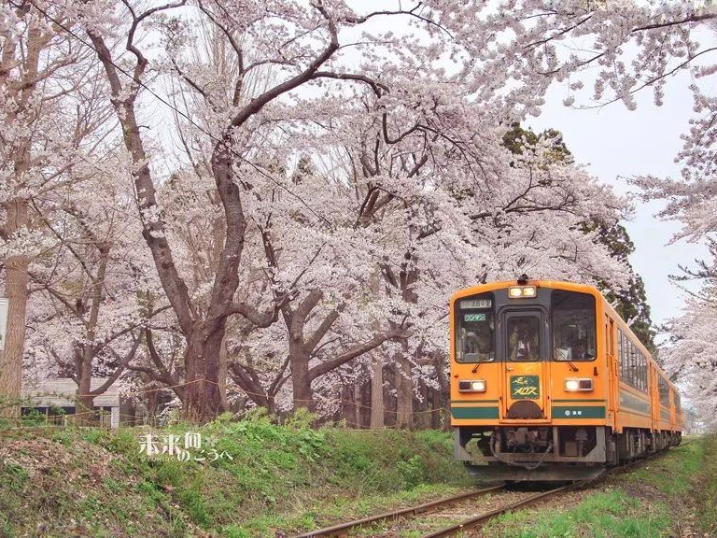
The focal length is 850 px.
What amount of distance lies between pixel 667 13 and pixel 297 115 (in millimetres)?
9056

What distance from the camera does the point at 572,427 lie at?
11.8 m

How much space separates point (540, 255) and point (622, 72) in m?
12.4

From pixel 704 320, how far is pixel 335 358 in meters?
21.6

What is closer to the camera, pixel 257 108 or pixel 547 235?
pixel 257 108

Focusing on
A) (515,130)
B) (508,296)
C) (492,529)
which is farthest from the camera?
(515,130)

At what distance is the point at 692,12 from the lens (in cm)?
676

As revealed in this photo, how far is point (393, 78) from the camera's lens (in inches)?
525

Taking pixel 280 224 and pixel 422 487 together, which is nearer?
pixel 422 487

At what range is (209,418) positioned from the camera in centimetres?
1202

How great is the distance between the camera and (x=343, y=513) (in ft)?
29.5

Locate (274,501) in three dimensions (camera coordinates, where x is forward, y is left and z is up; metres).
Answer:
(9.07, 0.89, -2.47)

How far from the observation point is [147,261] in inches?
882

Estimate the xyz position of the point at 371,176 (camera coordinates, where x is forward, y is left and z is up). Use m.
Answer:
(17.55, -0.26, 1.92)

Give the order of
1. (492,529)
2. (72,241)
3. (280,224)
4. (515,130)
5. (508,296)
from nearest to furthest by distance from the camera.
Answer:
1. (492,529)
2. (508,296)
3. (72,241)
4. (280,224)
5. (515,130)

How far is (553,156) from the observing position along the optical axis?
20997 mm

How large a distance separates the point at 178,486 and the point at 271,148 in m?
10.7

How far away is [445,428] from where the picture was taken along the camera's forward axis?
73.6ft

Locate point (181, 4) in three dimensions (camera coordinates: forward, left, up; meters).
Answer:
(13.32, 2.76, 4.13)

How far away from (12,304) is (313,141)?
616cm

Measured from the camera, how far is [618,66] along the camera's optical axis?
7224 mm

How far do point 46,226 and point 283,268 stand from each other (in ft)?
15.8

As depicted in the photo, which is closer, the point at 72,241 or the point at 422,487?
the point at 422,487
